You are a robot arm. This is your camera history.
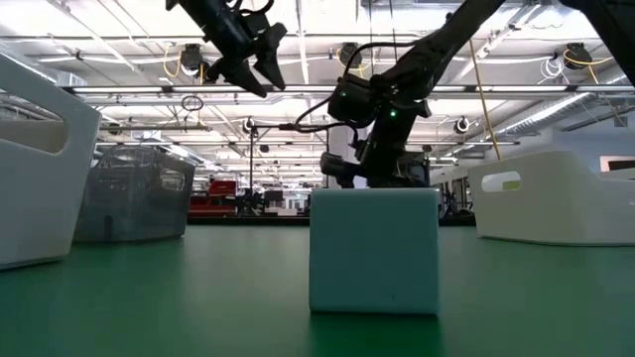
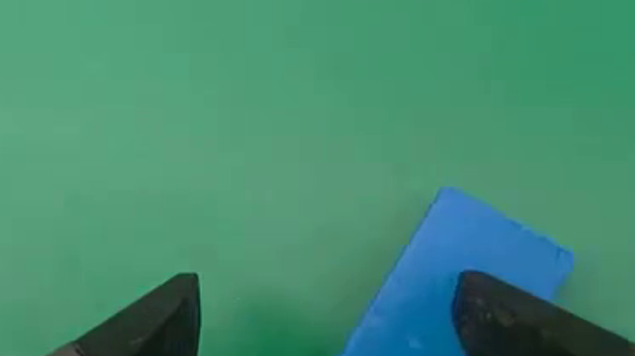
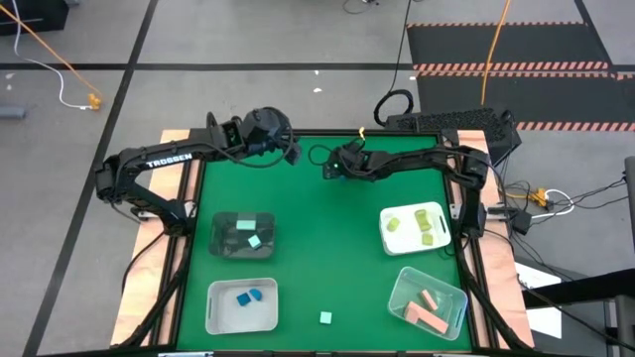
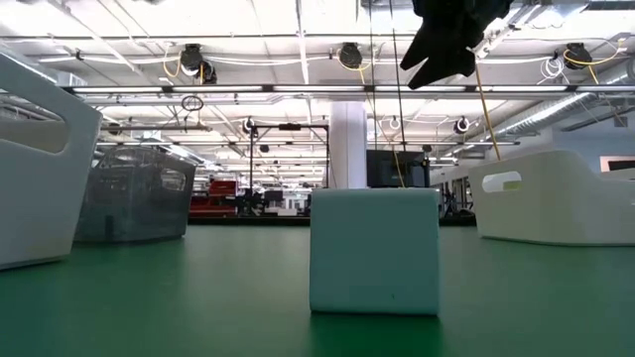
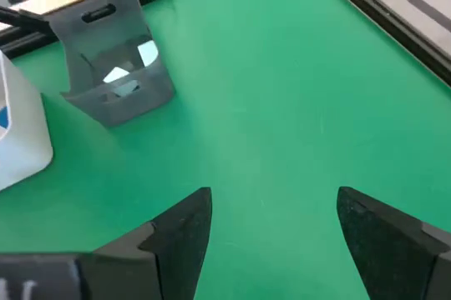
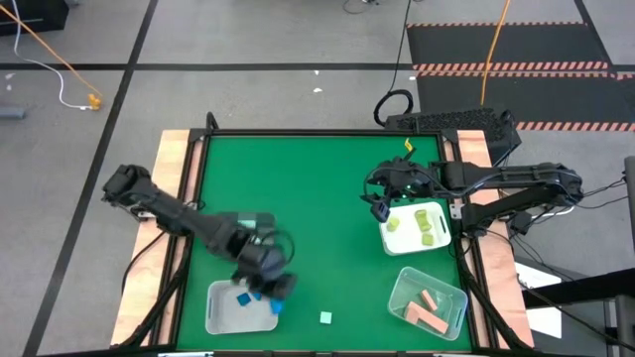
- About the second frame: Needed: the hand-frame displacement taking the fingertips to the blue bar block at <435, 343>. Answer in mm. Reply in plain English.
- The fingertips need to go 21 mm right, 7 mm down and 6 mm back.
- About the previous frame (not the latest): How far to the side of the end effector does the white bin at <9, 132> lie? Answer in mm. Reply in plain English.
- Just about 287 mm left.
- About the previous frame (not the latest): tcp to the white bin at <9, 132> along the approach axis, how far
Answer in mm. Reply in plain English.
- About 201 mm.
